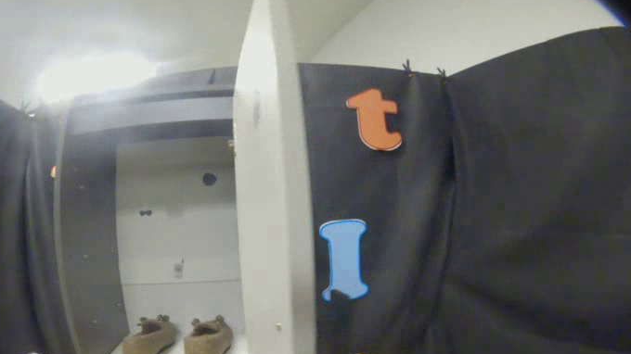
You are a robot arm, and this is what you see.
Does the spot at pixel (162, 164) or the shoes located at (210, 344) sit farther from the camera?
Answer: the spot at pixel (162, 164)
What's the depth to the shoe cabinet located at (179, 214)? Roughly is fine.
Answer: ~75 cm
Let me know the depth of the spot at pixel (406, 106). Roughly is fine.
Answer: ~113 cm
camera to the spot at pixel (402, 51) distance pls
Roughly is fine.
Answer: ~137 cm
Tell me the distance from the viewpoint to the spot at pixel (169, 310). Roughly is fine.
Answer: ~66 cm
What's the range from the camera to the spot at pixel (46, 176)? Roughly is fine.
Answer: ~84 cm
